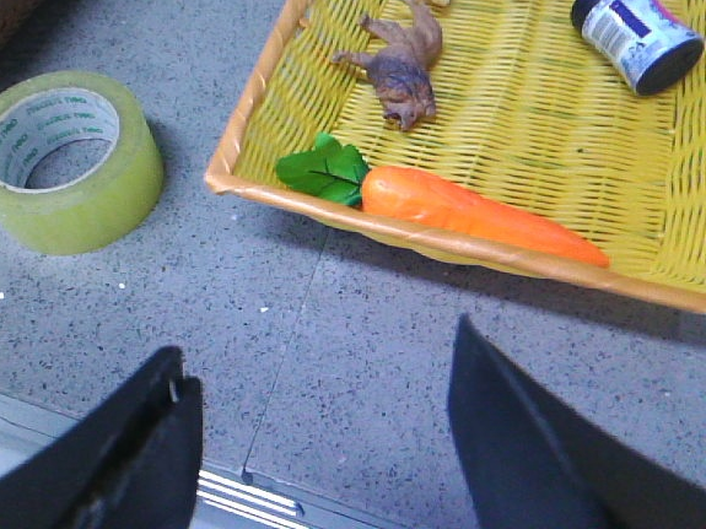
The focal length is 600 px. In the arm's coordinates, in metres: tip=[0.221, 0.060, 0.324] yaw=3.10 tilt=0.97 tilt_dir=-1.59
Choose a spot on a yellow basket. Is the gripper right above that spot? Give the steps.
Yellow basket: at (540, 129)
Going straight down, the gripper lands: below the image
Error right in the image ≈ 0.139 m
Error up in the image ≈ 0.238 m
Image right, in the arm's axes = (cos(yaw), sin(yaw)) = (cos(3.10), sin(3.10)) = (-0.999, 0.042)
Image up, in the arm's axes = (-sin(yaw), cos(yaw)) = (-0.042, -0.999)
Move = error right · image right + error up · image up = 0.139 · (-0.999, 0.042) + 0.238 · (-0.042, -0.999) = (-0.149, -0.232) m
Target = tip + move = (0.221, 0.060) + (-0.149, -0.232) = (0.072, -0.172) m
Distance to move = √((-0.149)² + (-0.232)²) = 0.276 m
Lined up (within 0.02 m)? 0.276 ≥ 0.02, so no
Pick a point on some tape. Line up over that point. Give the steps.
Tape: at (52, 111)
Going straight down, the gripper lands: below the image
Error right in the image ≈ -0.179 m
Error up in the image ≈ 0.248 m
Image right, in the arm's axes = (cos(yaw), sin(yaw)) = (cos(3.10), sin(3.10)) = (-0.999, 0.042)
Image up, in the arm's axes = (-sin(yaw), cos(yaw)) = (-0.042, -0.999)
Move = error right · image right + error up · image up = -0.179 · (-0.999, 0.042) + 0.248 · (-0.042, -0.999) = (0.168, -0.255) m
Target = tip + move = (0.221, 0.060) + (0.168, -0.255) = (0.389, -0.195) m
Distance to move = √(0.168² + (-0.255)²) = 0.305 m
Lined up before moving (within 0.02 m)? 0.305 ≥ 0.02, so no
